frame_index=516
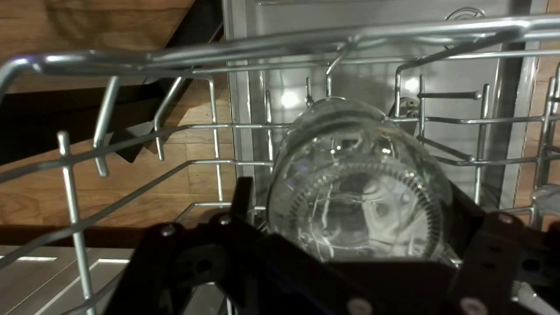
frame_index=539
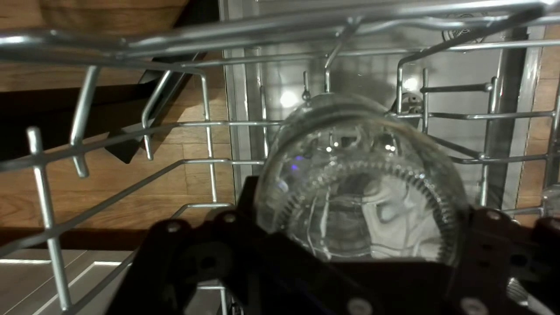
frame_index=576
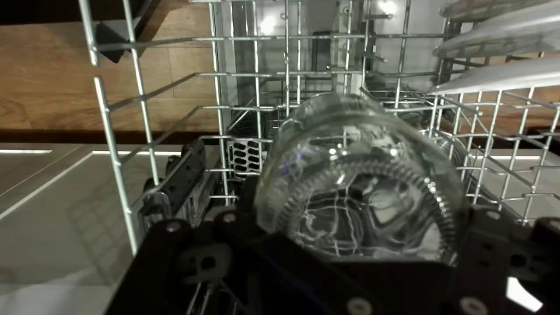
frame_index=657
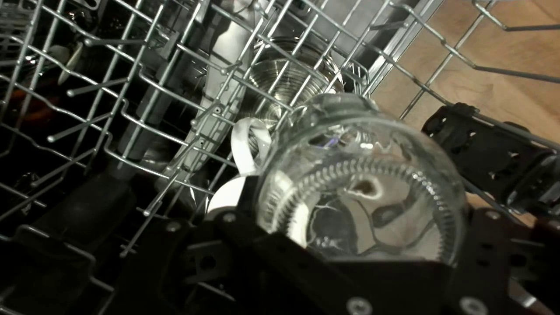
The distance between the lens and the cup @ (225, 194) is 0.245 m.
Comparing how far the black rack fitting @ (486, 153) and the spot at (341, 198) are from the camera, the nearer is the spot at (341, 198).
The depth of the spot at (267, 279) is 0.087 m.
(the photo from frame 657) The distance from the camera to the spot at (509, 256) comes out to 0.089 m.
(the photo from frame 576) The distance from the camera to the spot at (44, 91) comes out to 1.025 m.
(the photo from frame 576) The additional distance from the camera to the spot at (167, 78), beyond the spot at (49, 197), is 0.318 m.
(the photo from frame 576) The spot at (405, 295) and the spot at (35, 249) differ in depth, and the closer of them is the spot at (405, 295).
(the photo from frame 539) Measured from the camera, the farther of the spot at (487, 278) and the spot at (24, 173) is the spot at (24, 173).
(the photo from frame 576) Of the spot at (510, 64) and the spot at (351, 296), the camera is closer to the spot at (351, 296).
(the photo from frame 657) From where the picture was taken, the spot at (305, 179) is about 0.124 m away.
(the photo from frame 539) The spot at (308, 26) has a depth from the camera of 0.110 m.
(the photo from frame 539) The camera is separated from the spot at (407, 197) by 0.117 m.
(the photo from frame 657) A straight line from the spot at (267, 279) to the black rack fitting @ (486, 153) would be 0.223 m long.
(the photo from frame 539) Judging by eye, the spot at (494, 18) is 0.124 m from the camera.
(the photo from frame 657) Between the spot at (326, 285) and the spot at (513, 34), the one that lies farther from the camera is the spot at (513, 34).
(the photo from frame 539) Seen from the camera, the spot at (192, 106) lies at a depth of 0.894 m.
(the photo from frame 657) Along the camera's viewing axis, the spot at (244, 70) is 0.304 m out.
